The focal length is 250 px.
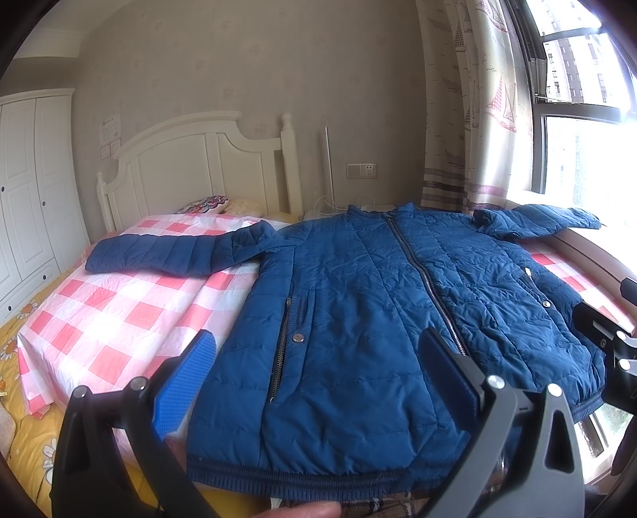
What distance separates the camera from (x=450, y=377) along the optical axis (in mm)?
73

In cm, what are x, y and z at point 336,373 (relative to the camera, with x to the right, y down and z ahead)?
(1.6, 9.5, 19.5)

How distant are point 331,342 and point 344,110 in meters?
1.24

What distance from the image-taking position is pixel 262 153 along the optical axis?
1.18 meters

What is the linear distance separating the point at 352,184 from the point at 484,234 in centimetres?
93.4

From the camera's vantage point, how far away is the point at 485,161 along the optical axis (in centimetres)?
54.5

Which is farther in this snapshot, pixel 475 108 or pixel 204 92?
pixel 204 92

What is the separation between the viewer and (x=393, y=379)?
17.5cm

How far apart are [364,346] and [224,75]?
1.47m

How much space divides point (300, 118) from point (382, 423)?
1320mm

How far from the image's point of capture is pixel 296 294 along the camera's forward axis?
329mm

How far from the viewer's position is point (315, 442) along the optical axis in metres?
0.14

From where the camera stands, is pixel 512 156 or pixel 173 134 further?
pixel 173 134

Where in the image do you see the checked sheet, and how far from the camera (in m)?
(120, 311), 0.300 m

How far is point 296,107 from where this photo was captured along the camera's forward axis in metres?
1.10

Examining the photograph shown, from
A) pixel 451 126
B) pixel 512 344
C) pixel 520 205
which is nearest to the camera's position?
pixel 512 344

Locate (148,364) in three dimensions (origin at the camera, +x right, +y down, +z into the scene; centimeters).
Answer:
(-21.7, 13.1, 24.0)

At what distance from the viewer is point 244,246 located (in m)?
0.47
